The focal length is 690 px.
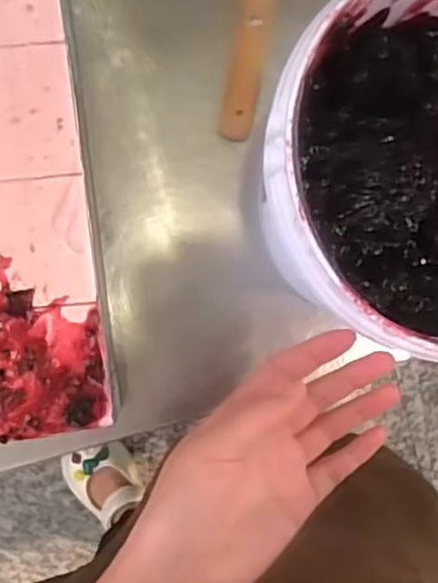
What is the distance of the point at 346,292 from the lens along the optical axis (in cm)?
32.0

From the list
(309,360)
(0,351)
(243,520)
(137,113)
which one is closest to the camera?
(243,520)

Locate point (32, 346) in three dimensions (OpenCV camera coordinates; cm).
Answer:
(-11.6, 3.5, 44.3)

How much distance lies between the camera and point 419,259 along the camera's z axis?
0.397m

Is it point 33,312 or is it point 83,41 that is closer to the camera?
point 33,312

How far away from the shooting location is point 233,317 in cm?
51.6

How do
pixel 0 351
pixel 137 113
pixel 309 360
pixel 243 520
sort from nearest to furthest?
pixel 243 520, pixel 309 360, pixel 0 351, pixel 137 113

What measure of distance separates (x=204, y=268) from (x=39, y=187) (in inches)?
5.28

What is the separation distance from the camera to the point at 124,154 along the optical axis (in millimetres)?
506

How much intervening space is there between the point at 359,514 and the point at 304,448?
16.8 cm

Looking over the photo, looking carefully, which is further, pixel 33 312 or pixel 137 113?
pixel 137 113

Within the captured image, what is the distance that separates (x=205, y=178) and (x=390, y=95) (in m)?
0.152

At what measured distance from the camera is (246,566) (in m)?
0.331

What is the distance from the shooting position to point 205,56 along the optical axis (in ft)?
1.665

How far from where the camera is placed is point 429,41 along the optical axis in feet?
1.325

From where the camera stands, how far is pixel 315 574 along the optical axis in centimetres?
41.4

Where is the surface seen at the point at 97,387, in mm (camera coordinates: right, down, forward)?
(-76, 61, 441)

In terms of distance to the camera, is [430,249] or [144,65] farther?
[144,65]

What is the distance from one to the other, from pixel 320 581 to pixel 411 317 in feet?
0.551

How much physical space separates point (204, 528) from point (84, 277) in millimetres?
186

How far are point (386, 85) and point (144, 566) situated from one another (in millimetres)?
301

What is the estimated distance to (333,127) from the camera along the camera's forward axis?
1.302 ft

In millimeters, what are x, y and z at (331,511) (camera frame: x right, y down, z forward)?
(85, 167, 512)
